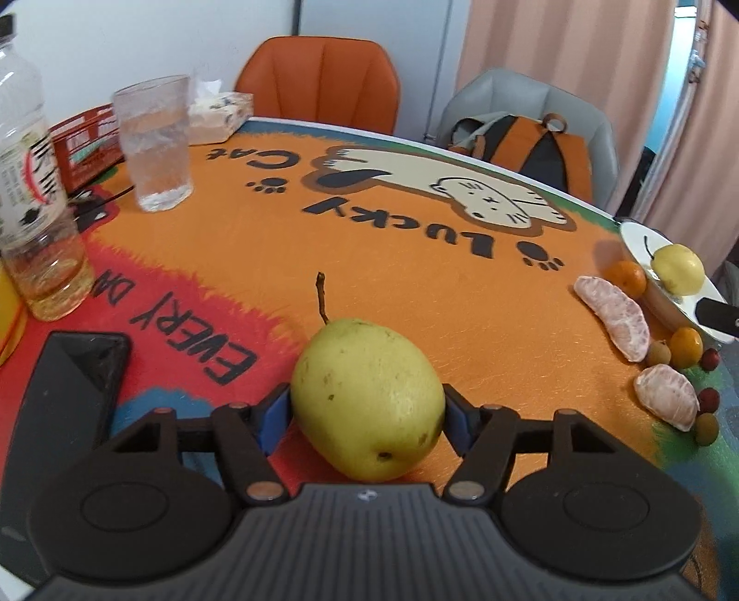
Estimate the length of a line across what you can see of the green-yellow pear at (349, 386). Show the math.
Physical size ≈ 6.3 cm
Endpoints: (303, 350), (431, 450)
Apparent size = √((431 − 303)² + (450 − 350)²) = 162 px
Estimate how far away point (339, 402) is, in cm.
11.7
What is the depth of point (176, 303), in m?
0.209
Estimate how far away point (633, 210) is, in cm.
128.3
